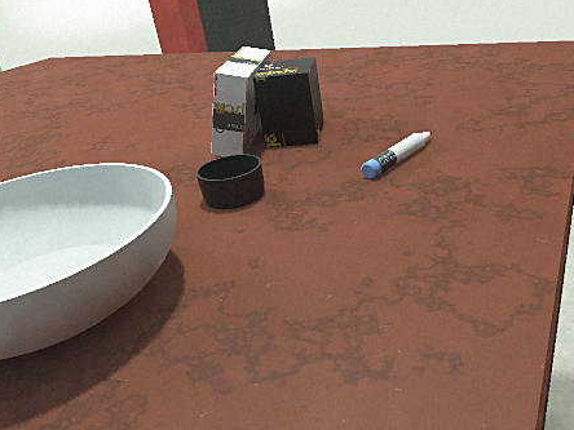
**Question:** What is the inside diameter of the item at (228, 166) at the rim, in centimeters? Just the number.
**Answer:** 4.6

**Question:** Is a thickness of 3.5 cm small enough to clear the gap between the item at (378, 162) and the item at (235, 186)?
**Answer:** yep

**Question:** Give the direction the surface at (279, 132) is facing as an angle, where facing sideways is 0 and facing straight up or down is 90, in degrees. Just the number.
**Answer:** 0

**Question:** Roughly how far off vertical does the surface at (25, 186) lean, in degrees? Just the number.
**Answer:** 3

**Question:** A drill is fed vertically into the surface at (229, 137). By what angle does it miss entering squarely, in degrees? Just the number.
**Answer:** 90

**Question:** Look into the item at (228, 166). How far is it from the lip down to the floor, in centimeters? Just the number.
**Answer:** 1.8

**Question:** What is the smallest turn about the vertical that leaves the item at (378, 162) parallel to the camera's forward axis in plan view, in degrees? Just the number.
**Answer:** 50

